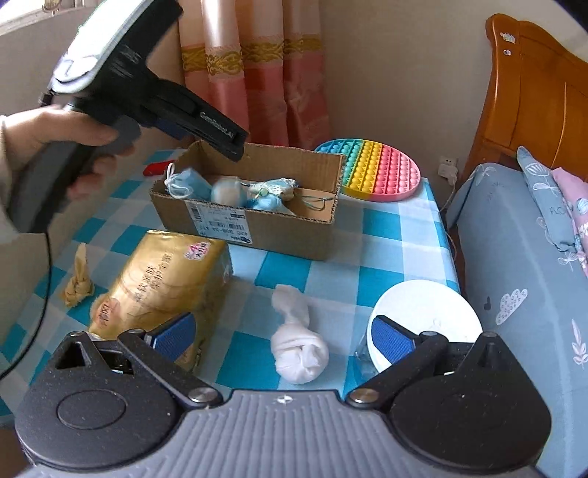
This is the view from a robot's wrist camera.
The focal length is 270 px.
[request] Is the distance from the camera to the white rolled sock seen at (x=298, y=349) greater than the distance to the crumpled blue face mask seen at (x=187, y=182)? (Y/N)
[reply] N
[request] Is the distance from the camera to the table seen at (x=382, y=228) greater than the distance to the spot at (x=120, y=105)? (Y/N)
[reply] Y
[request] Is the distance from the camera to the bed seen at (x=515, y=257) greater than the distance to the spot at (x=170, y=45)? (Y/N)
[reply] Y
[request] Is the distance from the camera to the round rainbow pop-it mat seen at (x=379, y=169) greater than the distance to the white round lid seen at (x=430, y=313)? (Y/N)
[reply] Y
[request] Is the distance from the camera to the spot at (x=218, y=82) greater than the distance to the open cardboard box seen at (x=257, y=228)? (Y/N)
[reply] Y
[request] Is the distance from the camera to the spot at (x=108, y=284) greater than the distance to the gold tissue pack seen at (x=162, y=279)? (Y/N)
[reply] Y
